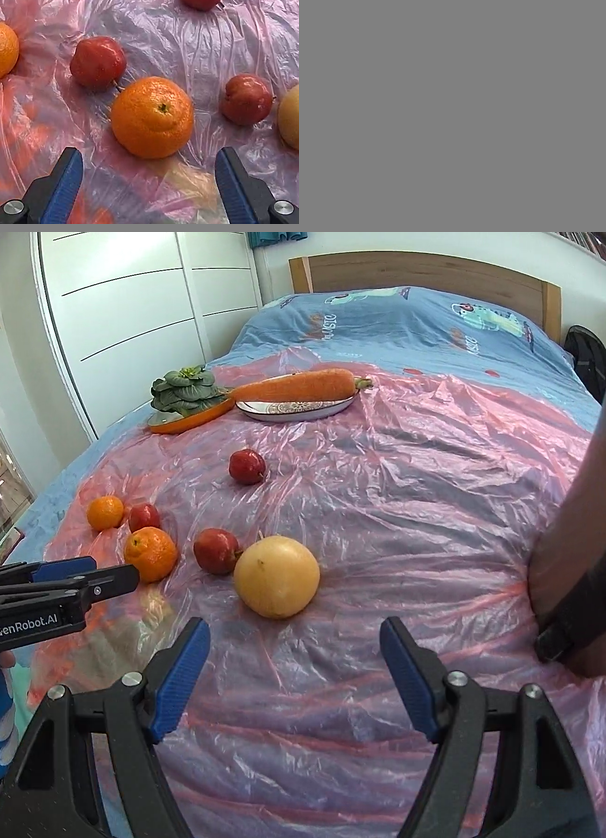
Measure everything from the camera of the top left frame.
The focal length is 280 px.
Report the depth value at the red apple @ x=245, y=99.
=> ~0.156 m
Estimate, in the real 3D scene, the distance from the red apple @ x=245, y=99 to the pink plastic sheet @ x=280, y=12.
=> ~0.117 m
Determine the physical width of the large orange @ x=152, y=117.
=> ~0.044 m
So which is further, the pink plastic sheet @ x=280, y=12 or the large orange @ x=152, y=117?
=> the pink plastic sheet
